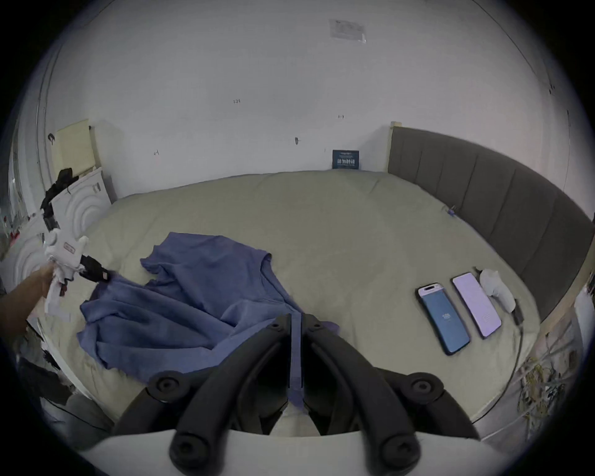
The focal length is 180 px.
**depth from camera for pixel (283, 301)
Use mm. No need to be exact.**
287 mm

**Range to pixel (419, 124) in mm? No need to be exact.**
868 mm

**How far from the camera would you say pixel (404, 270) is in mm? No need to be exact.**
330 mm

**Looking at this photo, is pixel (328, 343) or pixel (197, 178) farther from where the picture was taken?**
Pixel (197, 178)

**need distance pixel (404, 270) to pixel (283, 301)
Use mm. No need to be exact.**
259 mm

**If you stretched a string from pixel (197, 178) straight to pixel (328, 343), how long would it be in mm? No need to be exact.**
1244 mm

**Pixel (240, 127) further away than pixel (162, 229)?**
Yes

